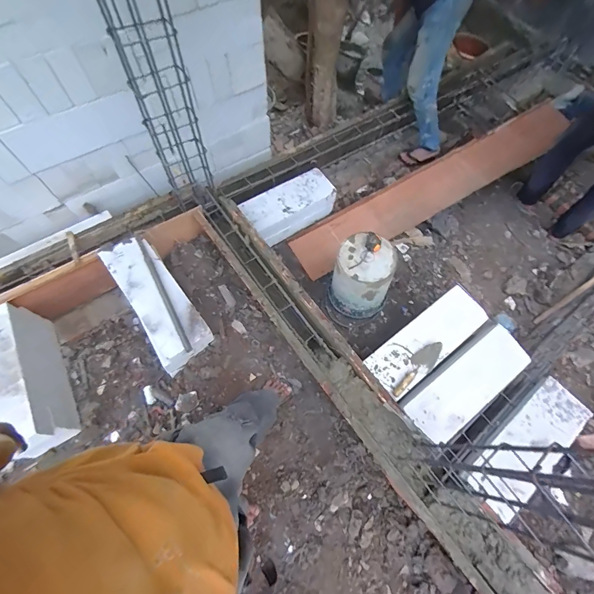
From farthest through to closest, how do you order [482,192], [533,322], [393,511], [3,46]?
[482,192] > [533,322] > [393,511] > [3,46]

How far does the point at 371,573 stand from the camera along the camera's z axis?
1091 millimetres

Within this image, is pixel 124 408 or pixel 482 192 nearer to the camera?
pixel 124 408

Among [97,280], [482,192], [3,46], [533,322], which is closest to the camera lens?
[3,46]

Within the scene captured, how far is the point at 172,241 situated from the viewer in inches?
58.69

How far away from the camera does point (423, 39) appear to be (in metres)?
1.50

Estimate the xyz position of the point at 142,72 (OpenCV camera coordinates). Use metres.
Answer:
(-0.490, -0.713, 1.037)

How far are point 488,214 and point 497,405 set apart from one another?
1.03 meters

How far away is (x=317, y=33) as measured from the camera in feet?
4.79

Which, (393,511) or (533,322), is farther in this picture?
(533,322)

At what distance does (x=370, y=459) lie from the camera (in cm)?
122.7

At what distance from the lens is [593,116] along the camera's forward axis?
1292 millimetres

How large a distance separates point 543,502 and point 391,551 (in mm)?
650

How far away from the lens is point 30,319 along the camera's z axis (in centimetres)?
132.0

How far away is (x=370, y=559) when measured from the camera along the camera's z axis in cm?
111.1

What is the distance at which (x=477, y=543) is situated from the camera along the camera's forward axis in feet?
3.41

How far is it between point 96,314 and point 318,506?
1225 millimetres

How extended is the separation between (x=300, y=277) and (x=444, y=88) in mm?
1304

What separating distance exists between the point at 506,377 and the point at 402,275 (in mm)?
657

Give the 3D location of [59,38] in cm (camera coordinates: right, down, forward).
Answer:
(-73.5, -80.0, 101.5)

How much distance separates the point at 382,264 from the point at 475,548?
99.3 cm

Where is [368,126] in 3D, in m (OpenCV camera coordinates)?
(0.389, -0.926, 1.762)
